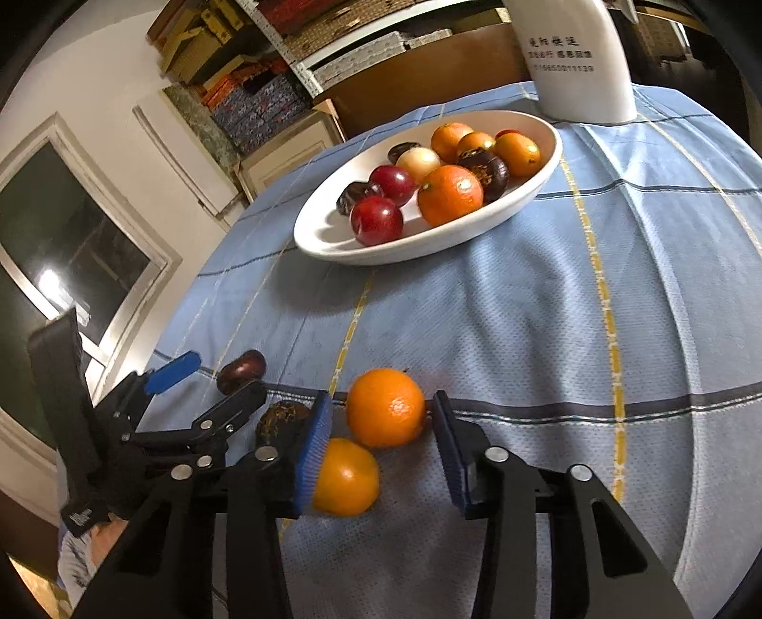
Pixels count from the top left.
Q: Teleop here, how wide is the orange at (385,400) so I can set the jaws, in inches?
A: 1.4 inches
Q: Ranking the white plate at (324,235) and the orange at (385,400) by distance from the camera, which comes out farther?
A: the white plate
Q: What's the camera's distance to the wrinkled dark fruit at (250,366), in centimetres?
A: 19.1 centimetres
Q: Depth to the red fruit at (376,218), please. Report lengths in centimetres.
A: 19.2 centimetres
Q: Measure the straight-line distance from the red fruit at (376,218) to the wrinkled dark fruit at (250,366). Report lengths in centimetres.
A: 13.6 centimetres
